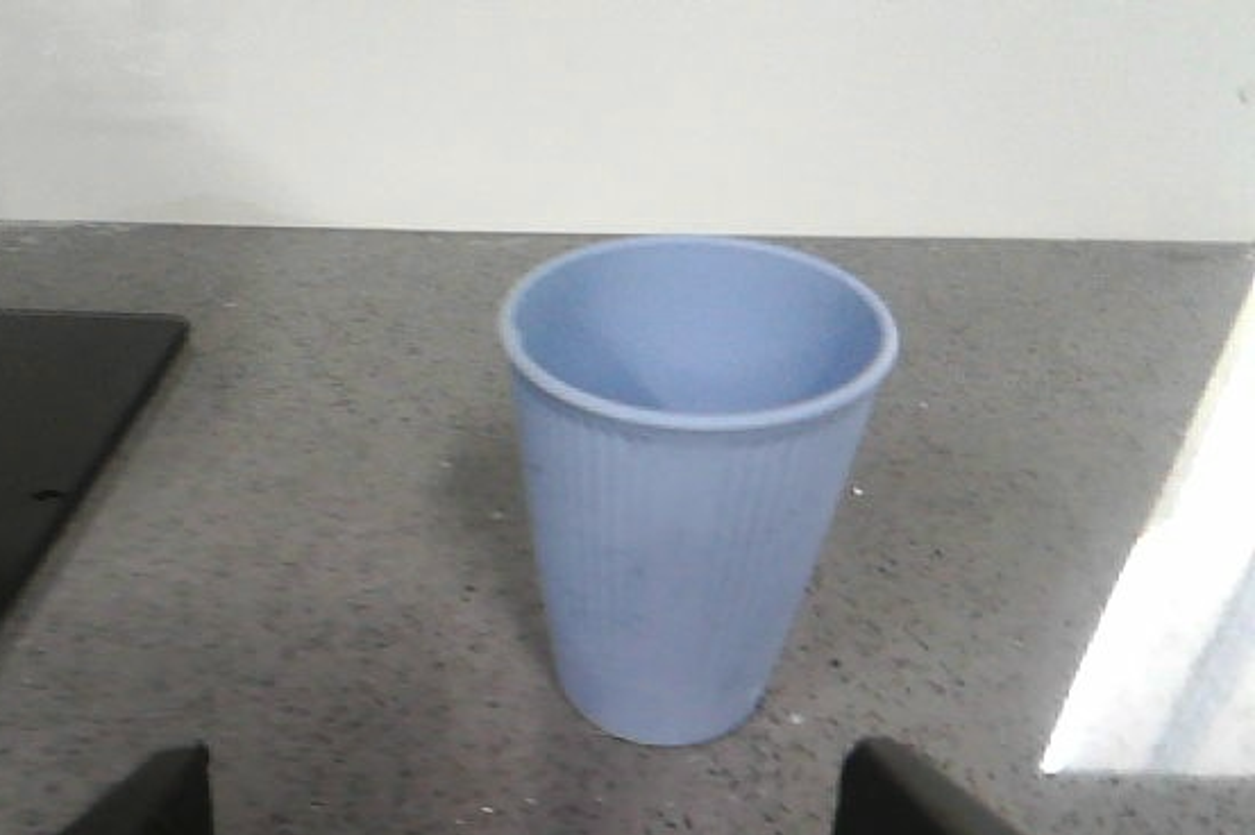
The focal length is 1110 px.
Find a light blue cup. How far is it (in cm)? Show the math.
Location: (697, 375)
Opposite edges: (683, 239), (757, 703)
Size in the image = sqrt((757 - 683)^2 + (703 - 239)^2) = 470 px
Real size ≈ 11.4 cm
Depth = focal length * real size / size in the image = 1110 * 11.4 / 470 = 26.9 cm
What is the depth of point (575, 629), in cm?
25.7
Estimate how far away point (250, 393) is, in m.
0.41
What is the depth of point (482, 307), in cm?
45.2
